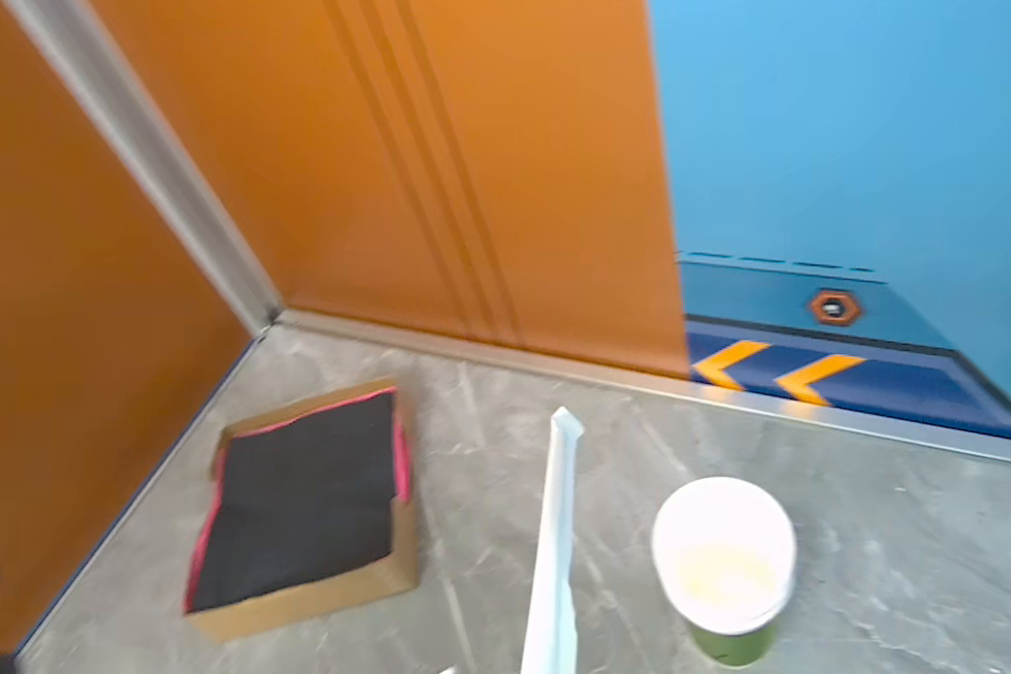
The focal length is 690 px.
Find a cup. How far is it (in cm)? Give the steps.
Location: (722, 536)
Edges: (657, 572), (793, 572)
Size in the image = 793 - 657 = 136 px
Physical size ≈ 8.5 cm
Distance = focal length × physical size / size in the image = 690 × 8.5 / 136 = 43.1 cm
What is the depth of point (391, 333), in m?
0.890
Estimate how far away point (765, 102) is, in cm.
50.0
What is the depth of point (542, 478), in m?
0.693
